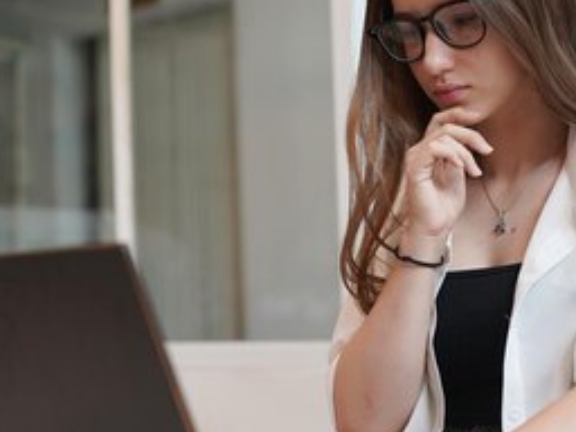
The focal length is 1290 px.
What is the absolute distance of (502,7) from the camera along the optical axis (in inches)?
56.7

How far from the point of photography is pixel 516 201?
1581 mm

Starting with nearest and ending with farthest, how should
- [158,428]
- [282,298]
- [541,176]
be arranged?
[158,428] < [541,176] < [282,298]

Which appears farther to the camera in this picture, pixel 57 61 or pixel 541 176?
pixel 57 61

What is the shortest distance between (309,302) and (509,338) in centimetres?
181

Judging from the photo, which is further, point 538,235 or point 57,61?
point 57,61

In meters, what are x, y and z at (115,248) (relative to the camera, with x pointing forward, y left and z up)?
(0.76, 0.10, -0.02)

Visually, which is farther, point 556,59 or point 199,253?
point 199,253

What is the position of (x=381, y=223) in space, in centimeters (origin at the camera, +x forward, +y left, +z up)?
(161, -12, -1)

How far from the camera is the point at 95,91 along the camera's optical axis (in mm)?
3643

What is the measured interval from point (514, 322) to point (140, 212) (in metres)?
2.16

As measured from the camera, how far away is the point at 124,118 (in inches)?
135

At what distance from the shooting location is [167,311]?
11.2ft

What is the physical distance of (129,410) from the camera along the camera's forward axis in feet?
2.70

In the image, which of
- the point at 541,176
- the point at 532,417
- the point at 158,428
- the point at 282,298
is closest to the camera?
the point at 158,428

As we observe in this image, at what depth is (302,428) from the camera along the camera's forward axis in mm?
2813

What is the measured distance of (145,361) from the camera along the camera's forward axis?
792mm

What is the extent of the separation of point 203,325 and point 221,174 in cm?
45

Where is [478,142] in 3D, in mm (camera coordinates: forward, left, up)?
(1349, -199, 76)

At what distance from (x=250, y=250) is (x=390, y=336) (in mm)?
1933

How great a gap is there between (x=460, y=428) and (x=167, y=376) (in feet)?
2.52

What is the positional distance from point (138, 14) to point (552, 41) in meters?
2.17

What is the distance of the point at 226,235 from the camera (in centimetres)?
343
